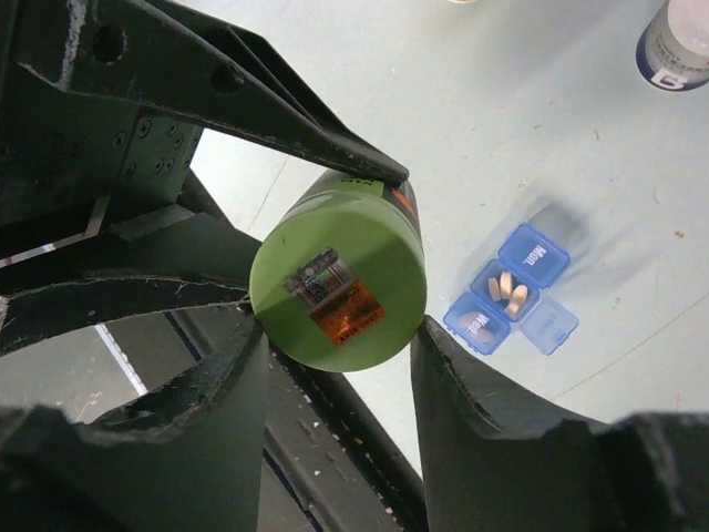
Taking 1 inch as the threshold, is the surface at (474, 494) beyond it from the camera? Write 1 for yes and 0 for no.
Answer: 1
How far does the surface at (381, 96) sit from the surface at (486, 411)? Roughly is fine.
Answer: 12 inches
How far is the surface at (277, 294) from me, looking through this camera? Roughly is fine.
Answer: 5 inches
